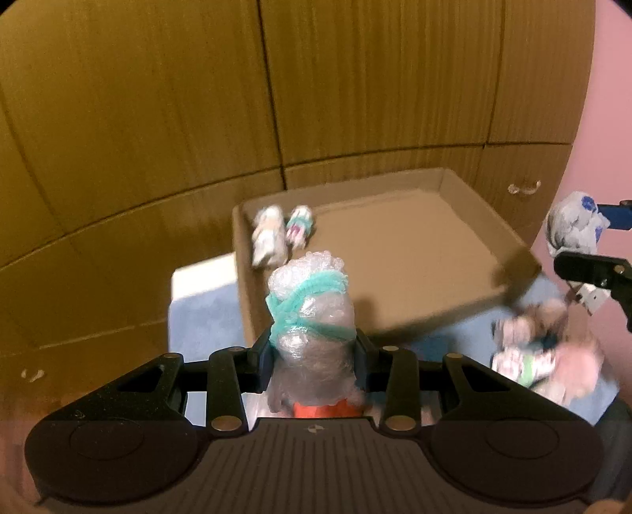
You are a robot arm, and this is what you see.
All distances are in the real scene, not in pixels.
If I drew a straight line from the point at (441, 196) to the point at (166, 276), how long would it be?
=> Best guess: 0.418 meters.
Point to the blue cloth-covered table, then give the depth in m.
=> (204, 312), 0.289 meters
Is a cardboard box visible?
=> Yep.
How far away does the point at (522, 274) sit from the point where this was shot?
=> Estimated at 0.261 meters.
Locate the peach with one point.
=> The camera can't see the peach from here.
